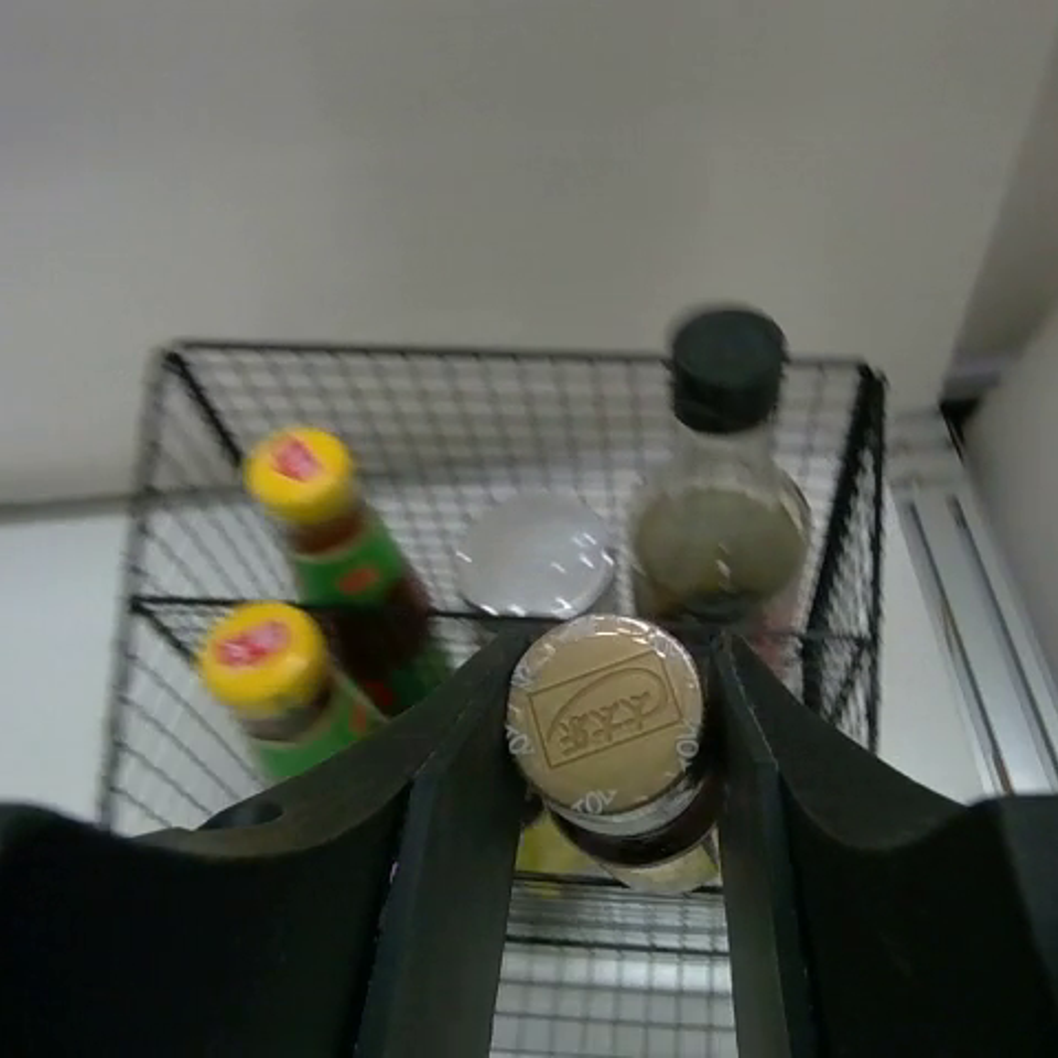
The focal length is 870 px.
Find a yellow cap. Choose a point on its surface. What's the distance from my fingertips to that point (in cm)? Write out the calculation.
Where the fingertips would meet: pixel (621, 648), depth: about 14.9 cm
Yellow cap: pixel (298, 468), depth: about 28.2 cm
Forward = object depth - fingertip depth = 28.2 - 14.9 = 13.3 cm
Right of the fingertips: about -11.0 cm
Down from the fingertips: about -4.1 cm
Total distance = sqrt(forward^2 + right^2 + down^2) = sqrt(13.3^2 + (-11.0)^2 + (-4.1)^2) = 17.7 cm
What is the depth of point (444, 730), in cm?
9.8
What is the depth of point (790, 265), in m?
0.50
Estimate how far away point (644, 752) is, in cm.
12.0
